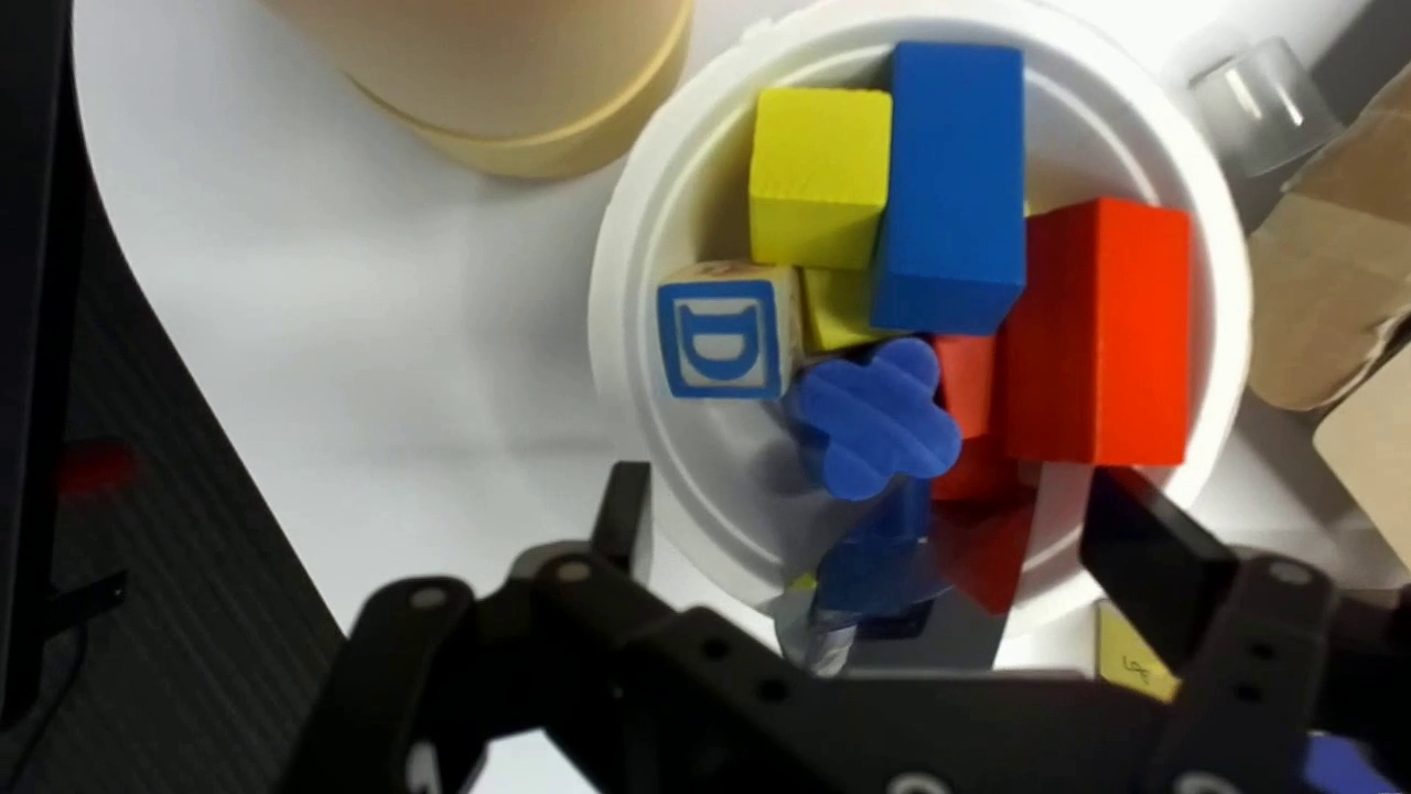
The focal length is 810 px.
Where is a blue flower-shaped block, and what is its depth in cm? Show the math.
Position in the image: (878, 417)
Edges: (805, 445), (936, 402)
Size in the image = √((936 − 805)² + (445 − 402)²) = 138 px
Physical size ≈ 3.2 cm
Depth = focal length × physical size ÷ size in the image = 810 × 3.2 ÷ 138 = 18.8 cm
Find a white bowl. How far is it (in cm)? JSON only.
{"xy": [1223, 265], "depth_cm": 18.3}
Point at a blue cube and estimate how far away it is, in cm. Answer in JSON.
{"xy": [955, 182], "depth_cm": 17.0}
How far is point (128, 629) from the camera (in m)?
1.10
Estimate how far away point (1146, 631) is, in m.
0.14
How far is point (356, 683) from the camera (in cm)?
9.2
